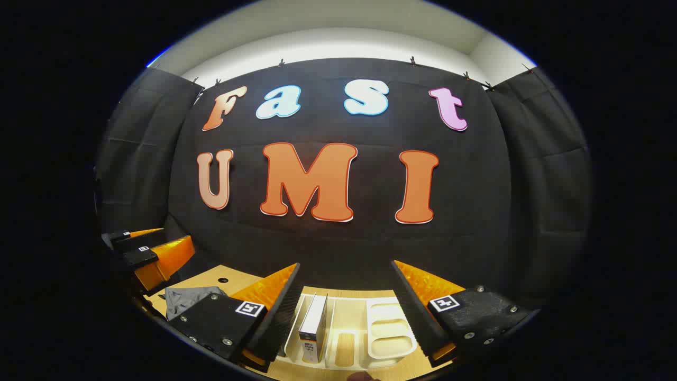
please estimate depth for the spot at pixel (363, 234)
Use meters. 0.588 meters
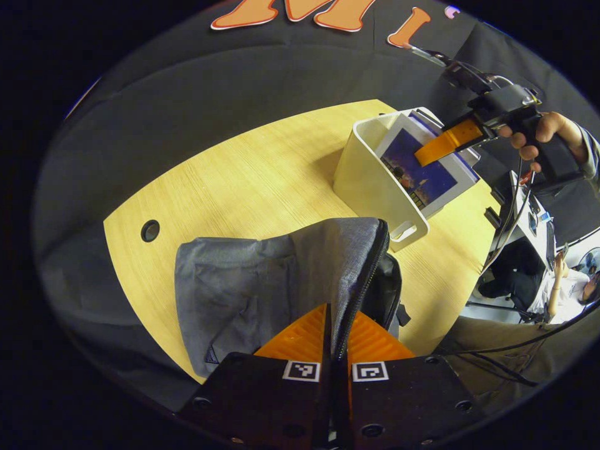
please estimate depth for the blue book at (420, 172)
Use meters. 0.270 meters
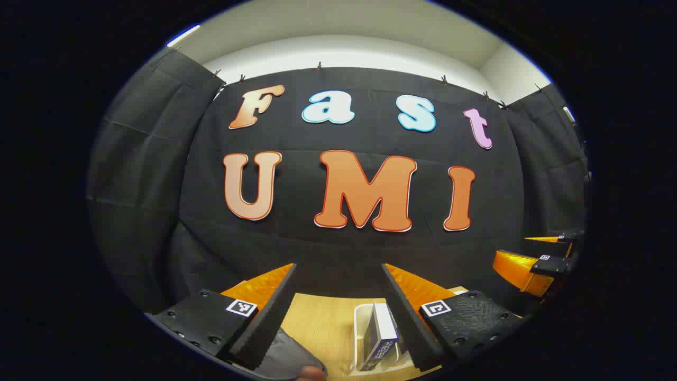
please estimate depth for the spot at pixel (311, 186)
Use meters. 0.655 meters
